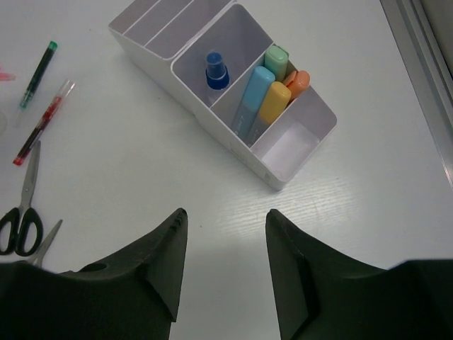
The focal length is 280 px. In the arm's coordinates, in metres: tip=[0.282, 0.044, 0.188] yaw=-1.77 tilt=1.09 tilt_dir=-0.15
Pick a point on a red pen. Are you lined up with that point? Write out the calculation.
Red pen: pixel (44, 120)
Spot straight below the gripper: (244, 231)
Error right in the image ≈ -0.280 m
Error up in the image ≈ 0.157 m
Image right, in the arm's axes = (cos(yaw), sin(yaw)) = (cos(-1.77), sin(-1.77)) = (-0.198, -0.980)
Image up, in the arm's axes = (-sin(yaw), cos(yaw)) = (0.980, -0.198)
Move = error right · image right + error up · image up = -0.280 · (-0.198, -0.980) + 0.157 · (0.980, -0.198) = (0.209, 0.243) m
Goal = tip + move = (0.282, 0.044) + (0.209, 0.243) = (0.491, 0.287) m
Length of the move = √(0.209² + 0.243²) = 0.321 m
Lined up (within 0.02 m)? 0.321 ≥ 0.02, so no
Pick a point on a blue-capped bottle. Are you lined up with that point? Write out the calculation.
Blue-capped bottle: pixel (216, 71)
Spot straight below the gripper: (244, 231)
Error right in the image ≈ -0.016 m
Error up in the image ≈ 0.142 m
Image right, in the arm's axes = (cos(yaw), sin(yaw)) = (cos(-1.77), sin(-1.77)) = (-0.198, -0.980)
Image up, in the arm's axes = (-sin(yaw), cos(yaw)) = (0.980, -0.198)
Move = error right · image right + error up · image up = -0.016 · (-0.198, -0.980) + 0.142 · (0.980, -0.198) = (0.142, -0.012) m
Goal = tip + move = (0.282, 0.044) + (0.142, -0.012) = (0.424, 0.032) m
Length of the move = √(0.142² + (-0.012)²) = 0.143 m
Lined up (within 0.02 m)? 0.143 ≥ 0.02, so no
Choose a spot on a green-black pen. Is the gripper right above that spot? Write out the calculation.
Green-black pen: pixel (39, 71)
Spot straight below the gripper: (244, 231)
Error right in the image ≈ -0.297 m
Error up in the image ≈ 0.234 m
Image right, in the arm's axes = (cos(yaw), sin(yaw)) = (cos(-1.77), sin(-1.77)) = (-0.198, -0.980)
Image up, in the arm's axes = (-sin(yaw), cos(yaw)) = (0.980, -0.198)
Move = error right · image right + error up · image up = -0.297 · (-0.198, -0.980) + 0.234 · (0.980, -0.198) = (0.288, 0.245) m
Goal = tip + move = (0.282, 0.044) + (0.288, 0.245) = (0.570, 0.289) m
Length of the move = √(0.288² + 0.245²) = 0.378 m
Lined up (within 0.02 m)? 0.378 ≥ 0.02, so no
